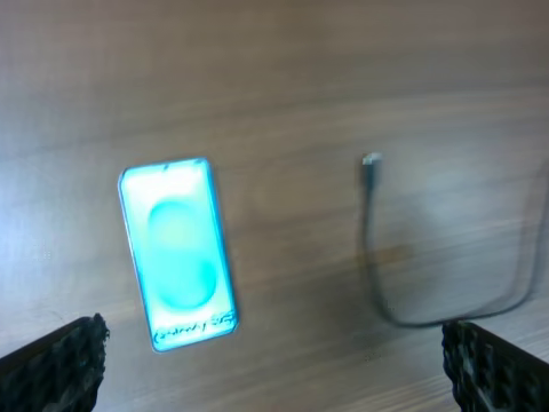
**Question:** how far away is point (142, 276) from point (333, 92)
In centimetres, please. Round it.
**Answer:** 23

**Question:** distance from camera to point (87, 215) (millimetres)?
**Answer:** 294

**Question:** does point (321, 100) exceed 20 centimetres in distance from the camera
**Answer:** yes

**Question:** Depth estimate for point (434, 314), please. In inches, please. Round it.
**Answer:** 15

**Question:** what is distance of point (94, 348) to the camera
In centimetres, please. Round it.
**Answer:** 9

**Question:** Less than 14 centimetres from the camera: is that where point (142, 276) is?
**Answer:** no

